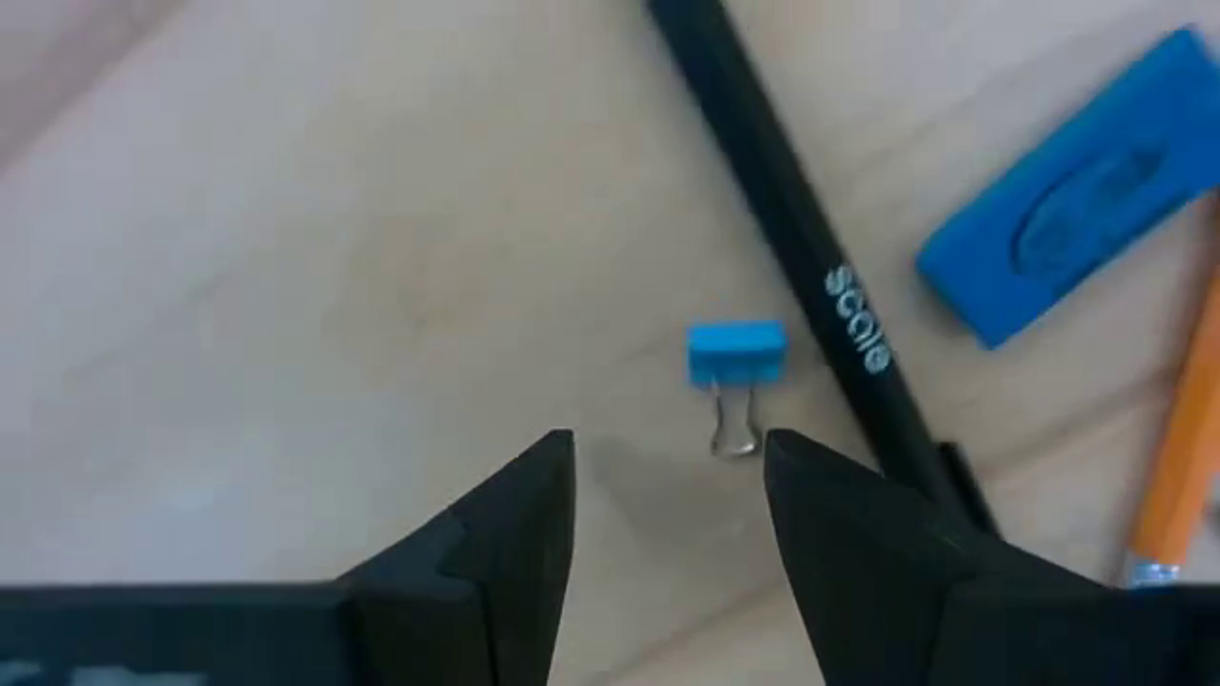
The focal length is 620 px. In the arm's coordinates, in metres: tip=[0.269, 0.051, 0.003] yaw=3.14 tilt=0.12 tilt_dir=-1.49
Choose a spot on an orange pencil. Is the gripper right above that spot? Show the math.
Orange pencil: pixel (1182, 458)
Where the gripper would land: (670, 445)
Offset right in the image ~ 0.089 m
Offset up in the image ~ -0.001 m
Image right, in the arm's axes = (cos(yaw), sin(yaw)) = (cos(3.14), sin(3.14)) = (-1.000, 0.002)
Image up, in the arm's axes = (-sin(yaw), cos(yaw)) = (-0.002, -1.000)
Move = offset right * image right + offset up * image up = 0.089 * (-1.000, 0.002) + (-0.001) * (-0.002, -1.000) = (-0.089, 0.001) m
Goal = tip + move = (0.269, 0.051) + (-0.089, 0.001) = (0.180, 0.052) m
Length of the move = sqrt((-0.089)**2 + 0.001**2) = 0.089 m
Lined up (within 0.02 m)? 0.089 >= 0.02, so no
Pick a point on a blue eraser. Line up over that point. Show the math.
Blue eraser: pixel (1068, 191)
Where the gripper would land: (670, 445)
Offset right in the image ~ 0.060 m
Offset up in the image ~ 0.044 m
Image right, in the arm's axes = (cos(yaw), sin(yaw)) = (cos(3.14), sin(3.14)) = (-1.000, 0.002)
Image up, in the arm's axes = (-sin(yaw), cos(yaw)) = (-0.002, -1.000)
Move = offset right * image right + offset up * image up = 0.060 * (-1.000, 0.002) + 0.044 * (-0.002, -1.000) = (-0.060, -0.044) m
Goal = tip + move = (0.269, 0.051) + (-0.060, -0.044) = (0.209, 0.007) m
Length of the move = sqrt((-0.060)**2 + (-0.044)**2) = 0.074 m
Lined up already (within 0.02 m)? 0.074 >= 0.02, so no
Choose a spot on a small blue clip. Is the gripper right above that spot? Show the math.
Small blue clip: pixel (734, 378)
Where the gripper would land: (670, 445)
Offset right in the image ~ 0.011 m
Offset up in the image ~ 0.013 m
Image right, in the arm's axes = (cos(yaw), sin(yaw)) = (cos(3.14), sin(3.14)) = (-1.000, 0.002)
Image up, in the arm's axes = (-sin(yaw), cos(yaw)) = (-0.002, -1.000)
Move = offset right * image right + offset up * image up = 0.011 * (-1.000, 0.002) + 0.013 * (-0.002, -1.000) = (-0.011, -0.013) m
Goal = tip + move = (0.269, 0.051) + (-0.011, -0.013) = (0.258, 0.038) m
Length of the move = sqrt((-0.011)**2 + (-0.013)**2) = 0.017 m
Lined up (within 0.02 m)? 0.017 < 0.02, so yes
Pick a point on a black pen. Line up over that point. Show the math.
Black pen: pixel (803, 286)
Where the gripper would land: (670, 445)
Offset right in the image ~ 0.021 m
Offset up in the image ~ 0.030 m
Image right, in the arm's axes = (cos(yaw), sin(yaw)) = (cos(3.14), sin(3.14)) = (-1.000, 0.002)
Image up, in the arm's axes = (-sin(yaw), cos(yaw)) = (-0.002, -1.000)
Move = offset right * image right + offset up * image up = 0.021 * (-1.000, 0.002) + 0.030 * (-0.002, -1.000) = (-0.021, -0.030) m
Goal = tip + move = (0.269, 0.051) + (-0.021, -0.030) = (0.248, 0.021) m
Length of the move = sqrt((-0.021)**2 + (-0.030)**2) = 0.037 m
Lined up already (within 0.02 m)? 0.037 >= 0.02, so no
